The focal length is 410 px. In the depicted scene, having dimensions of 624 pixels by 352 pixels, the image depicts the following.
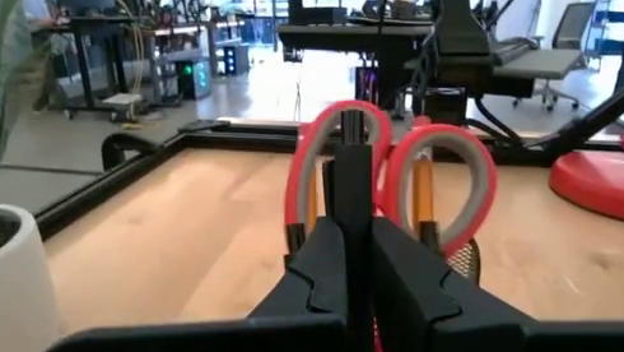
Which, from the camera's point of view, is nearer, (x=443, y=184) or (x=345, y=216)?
(x=345, y=216)

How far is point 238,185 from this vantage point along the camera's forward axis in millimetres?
464

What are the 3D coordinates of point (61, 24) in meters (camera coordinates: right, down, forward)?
(-2.145, -1.293, 3.497)

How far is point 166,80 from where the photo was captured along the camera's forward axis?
4042 mm

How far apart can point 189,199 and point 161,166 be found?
113 mm

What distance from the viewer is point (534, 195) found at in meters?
0.43

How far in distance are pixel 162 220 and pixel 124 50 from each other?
395.2 centimetres

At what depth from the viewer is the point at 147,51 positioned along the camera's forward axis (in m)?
3.85

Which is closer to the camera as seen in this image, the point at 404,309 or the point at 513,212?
the point at 404,309

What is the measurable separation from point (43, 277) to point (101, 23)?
13.192 ft

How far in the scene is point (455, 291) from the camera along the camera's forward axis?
0.216 feet

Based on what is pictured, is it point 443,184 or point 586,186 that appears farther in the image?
point 443,184

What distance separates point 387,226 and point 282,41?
1.14m

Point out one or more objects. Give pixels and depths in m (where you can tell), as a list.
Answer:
- orange pencil (420, 198)
- black pen (349, 172): 0.102 m

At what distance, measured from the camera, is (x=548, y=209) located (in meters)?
0.41

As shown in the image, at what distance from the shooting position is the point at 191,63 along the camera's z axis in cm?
412.6

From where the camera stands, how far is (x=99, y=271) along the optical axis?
316mm

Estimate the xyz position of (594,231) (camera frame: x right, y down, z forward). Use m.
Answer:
(0.253, 0.050, 0.364)
